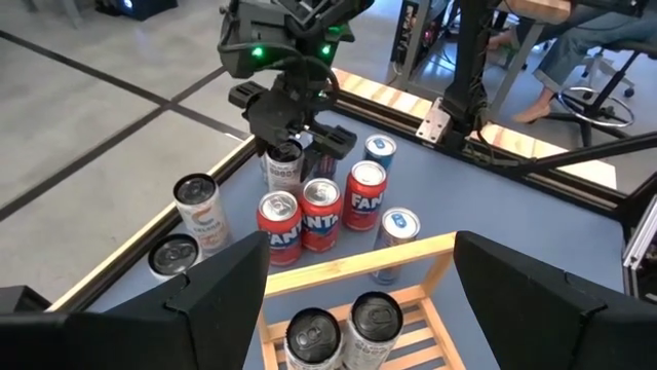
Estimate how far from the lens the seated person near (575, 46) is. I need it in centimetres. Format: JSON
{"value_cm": 183.3}
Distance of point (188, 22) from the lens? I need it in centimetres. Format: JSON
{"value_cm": 296.3}
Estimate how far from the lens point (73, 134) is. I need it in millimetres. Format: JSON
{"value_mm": 1829}
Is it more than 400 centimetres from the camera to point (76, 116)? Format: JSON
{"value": false}
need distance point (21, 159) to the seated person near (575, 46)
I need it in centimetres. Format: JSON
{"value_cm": 300.9}
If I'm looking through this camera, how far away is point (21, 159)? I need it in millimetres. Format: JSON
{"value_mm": 1662}
